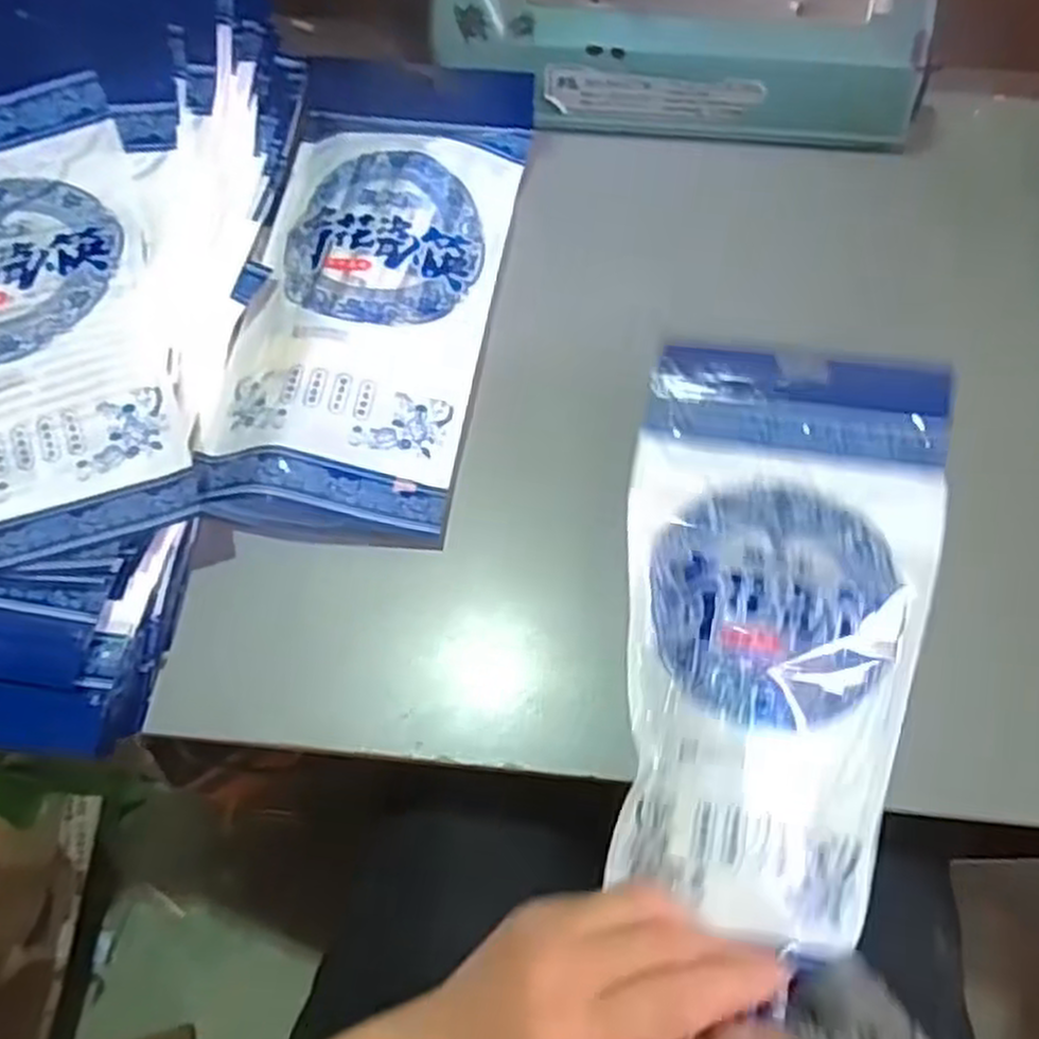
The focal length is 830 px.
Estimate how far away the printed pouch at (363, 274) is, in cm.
49.0
